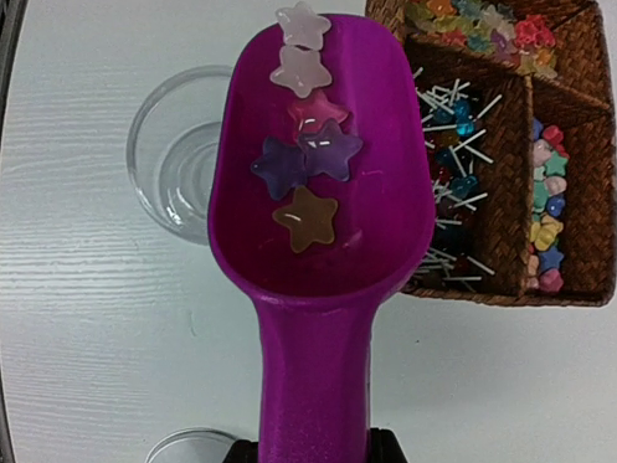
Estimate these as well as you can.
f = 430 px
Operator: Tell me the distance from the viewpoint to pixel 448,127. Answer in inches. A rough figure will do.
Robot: Pixel 448,127 sits about 11 in away.
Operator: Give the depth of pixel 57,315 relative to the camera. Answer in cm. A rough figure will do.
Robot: About 26 cm from the camera.
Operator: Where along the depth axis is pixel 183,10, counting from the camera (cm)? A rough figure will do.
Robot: Approximately 28 cm.
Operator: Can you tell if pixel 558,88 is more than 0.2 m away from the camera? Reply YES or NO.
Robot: YES
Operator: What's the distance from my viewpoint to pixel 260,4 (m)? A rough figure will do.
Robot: The camera is 0.30 m from pixel 260,4.
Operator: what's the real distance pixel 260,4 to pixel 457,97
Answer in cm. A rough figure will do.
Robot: Roughly 17 cm in a straight line.
